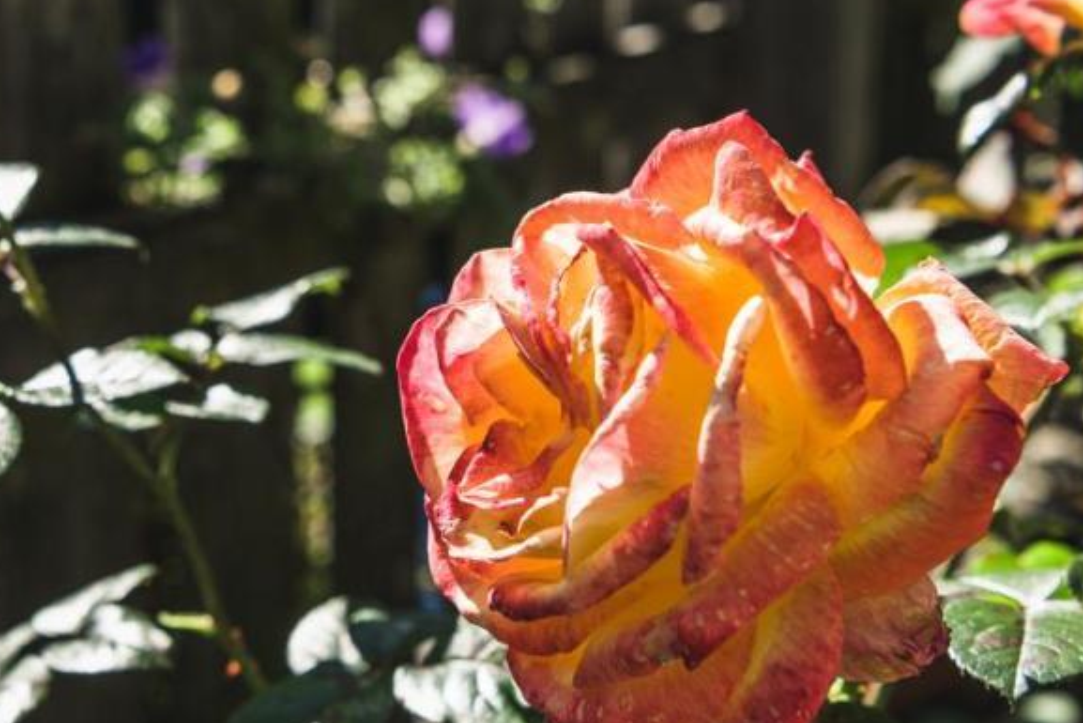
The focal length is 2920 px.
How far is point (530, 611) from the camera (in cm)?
44.5
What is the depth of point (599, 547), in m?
0.444
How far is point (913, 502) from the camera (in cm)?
45.6
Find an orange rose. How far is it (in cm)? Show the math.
Location: (708, 451)
Edges: (526, 697), (862, 226)
Size in pixels = √((862 - 526)² + (697 - 226)²) = 579 px
Actual size ≈ 9.0 cm
Distance from the camera = focal length · actual size / size in pixels = 2920 · 9.0 / 579 = 45.4 cm
